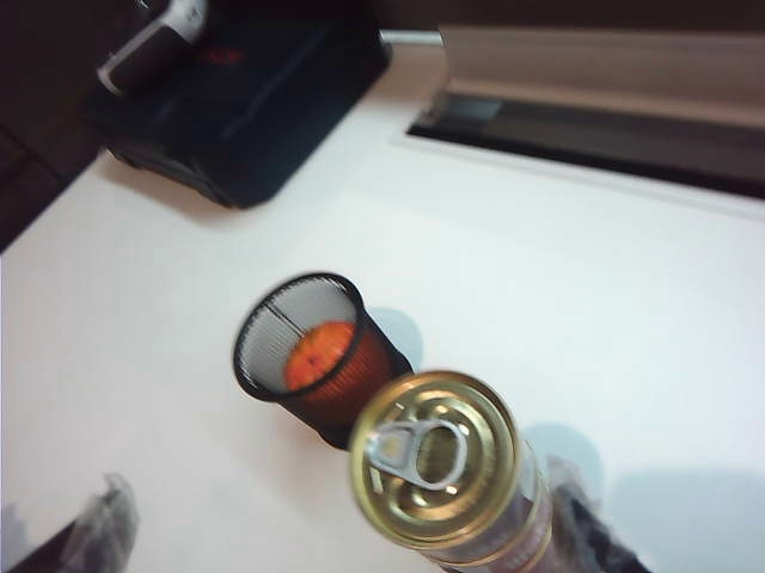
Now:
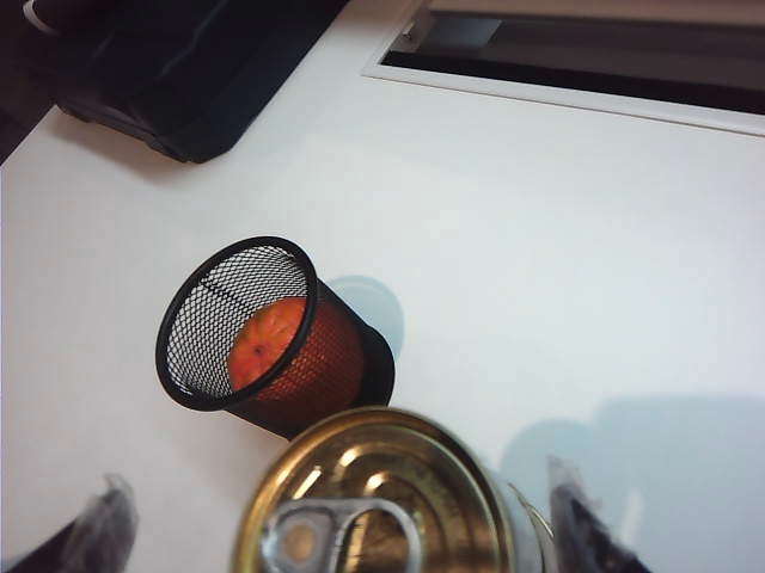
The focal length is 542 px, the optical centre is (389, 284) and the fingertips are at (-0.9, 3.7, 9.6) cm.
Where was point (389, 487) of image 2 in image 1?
[448, 415]
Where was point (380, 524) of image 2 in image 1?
[442, 436]
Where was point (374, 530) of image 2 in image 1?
[438, 439]
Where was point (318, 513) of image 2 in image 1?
[402, 430]
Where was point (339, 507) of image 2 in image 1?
[415, 425]
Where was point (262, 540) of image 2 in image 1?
[366, 446]
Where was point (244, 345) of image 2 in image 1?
[299, 356]
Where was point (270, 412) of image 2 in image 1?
[318, 411]
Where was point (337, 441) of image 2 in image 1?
[413, 390]
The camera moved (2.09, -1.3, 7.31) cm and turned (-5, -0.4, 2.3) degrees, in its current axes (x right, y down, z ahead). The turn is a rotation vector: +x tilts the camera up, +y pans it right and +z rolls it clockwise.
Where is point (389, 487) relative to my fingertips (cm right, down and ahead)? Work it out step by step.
Same point in image 1: (448, 415)
Lens distortion: small
With the camera's turn undone = (448, 415) rotated by (5, 0.4, -2.3) degrees = (455, 363)
Parallax in y = 363 − 487 = -124 px
Pixels from centre = 363 − 284 = 79 px
Depth = (focal length × move down − pixels from centre × move ahead) / parallax = (542 × (-1.3) − 79 × 7.31) / (-124) = (-704.6 − 577.49) / (-124) = -1282.09 / (-124) = 10.3 cm
Right of the camera = (x − centre x) × depth / focal length = (389 − 389) × 10.3 / 542 = 0.0 cm
Down from the camera = (y − centre y) × depth / focal length = (487 − 284) × 10.3 / 542 = 3.9 cm
From the fingertips = (right, down, depth) − fingertips = (0.0, 3.9, 10.3) − (-0.9, 3.7, 9.6) = (0.9, 0.2, 0.7) cm
Between the fingers? maybe
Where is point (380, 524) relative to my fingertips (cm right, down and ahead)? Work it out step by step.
Same point in image 1: (442, 436)
Lens distortion: small
With the camera's turn undone = (442, 436) rotated by (5, 0.4, -2.3) degrees = (450, 384)
Parallax in y = 384 − 524 = -140 px
Pixels from centre = 384 − 284 = 100 px
Depth = (focal length × move down − pixels from centre × move ahead) / parallax = (542 × (-1.3) − 100 × 7.31) / (-140) = (-704.6 − 731) / (-140) = -1435.6 / (-140) = 10.3 cm
Right of the camera = (x − centre x) × depth / focal length = (380 − 389) × 10.3 / 542 = -0.2 cm
Down from the camera = (y − centre y) × depth / focal length = (524 − 284) × 10.3 / 542 = 4.6 cm
From the fingertips = (right, down, depth) − fingertips = (-0.2, 4.6, 10.3) − (-0.9, 3.7, 9.6) = (0.7, 0.9, 0.7) cm
Between the fingers? maybe
